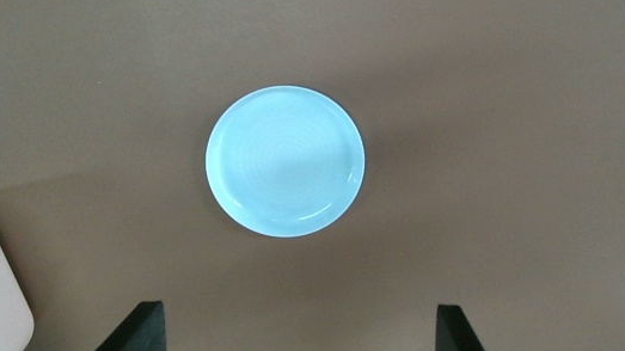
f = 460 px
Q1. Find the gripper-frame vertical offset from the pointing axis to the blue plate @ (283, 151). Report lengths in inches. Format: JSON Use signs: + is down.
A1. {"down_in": -0.4}

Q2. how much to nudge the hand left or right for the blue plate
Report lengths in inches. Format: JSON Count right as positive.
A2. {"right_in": -1.9}

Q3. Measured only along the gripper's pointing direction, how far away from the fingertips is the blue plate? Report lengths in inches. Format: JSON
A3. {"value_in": 15.5}

